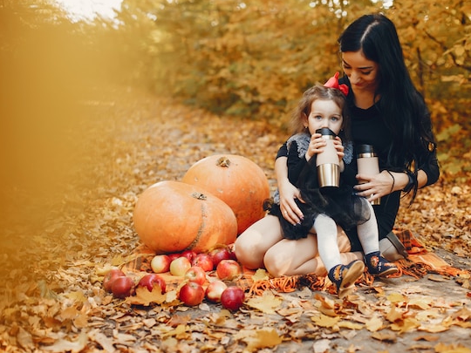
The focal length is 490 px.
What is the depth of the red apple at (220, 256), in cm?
344.9
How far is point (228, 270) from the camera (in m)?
3.209
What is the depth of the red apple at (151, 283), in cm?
281.8
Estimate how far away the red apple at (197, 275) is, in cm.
304.1
